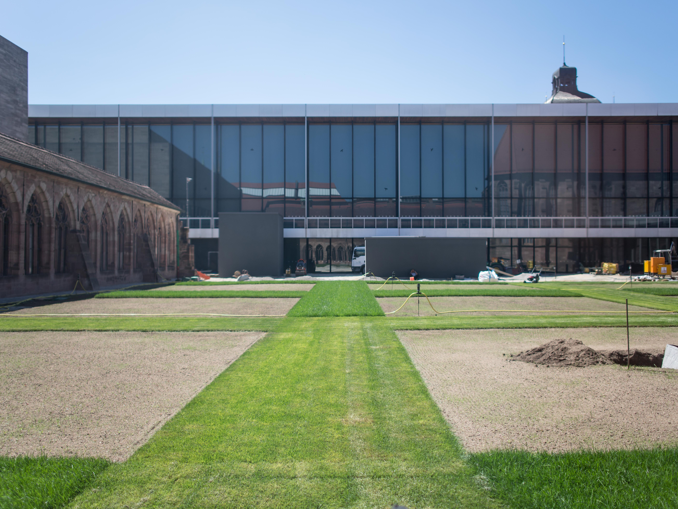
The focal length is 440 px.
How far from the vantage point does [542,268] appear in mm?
43163

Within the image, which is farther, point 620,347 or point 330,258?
point 330,258

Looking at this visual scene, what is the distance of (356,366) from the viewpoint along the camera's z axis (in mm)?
8331

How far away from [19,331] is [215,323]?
5170mm

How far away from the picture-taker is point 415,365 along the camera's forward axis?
836 cm

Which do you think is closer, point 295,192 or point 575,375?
point 575,375

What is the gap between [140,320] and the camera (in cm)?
1413

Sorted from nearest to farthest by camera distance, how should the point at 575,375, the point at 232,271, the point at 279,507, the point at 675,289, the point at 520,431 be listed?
the point at 279,507 → the point at 520,431 → the point at 575,375 → the point at 675,289 → the point at 232,271

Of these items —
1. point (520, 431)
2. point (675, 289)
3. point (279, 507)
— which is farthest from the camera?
point (675, 289)

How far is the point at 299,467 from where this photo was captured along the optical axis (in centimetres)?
441

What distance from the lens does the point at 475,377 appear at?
757 centimetres

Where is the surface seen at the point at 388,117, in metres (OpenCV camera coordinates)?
(4.98, -13.63, 43.33)

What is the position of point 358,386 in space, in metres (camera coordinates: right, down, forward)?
(0.31, 2.12, 7.01)

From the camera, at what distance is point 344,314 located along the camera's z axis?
15508 millimetres

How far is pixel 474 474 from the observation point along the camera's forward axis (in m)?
4.25

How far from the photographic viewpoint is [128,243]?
31260 mm

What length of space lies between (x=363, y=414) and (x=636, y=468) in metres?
3.04

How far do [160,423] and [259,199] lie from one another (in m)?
40.0

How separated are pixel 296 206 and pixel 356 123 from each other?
10.5 meters

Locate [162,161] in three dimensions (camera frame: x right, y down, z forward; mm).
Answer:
(-17858, -9425, 44865)

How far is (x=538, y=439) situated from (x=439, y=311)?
1155 cm

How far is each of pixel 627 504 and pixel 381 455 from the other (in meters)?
2.24

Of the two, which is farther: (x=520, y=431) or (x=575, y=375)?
(x=575, y=375)
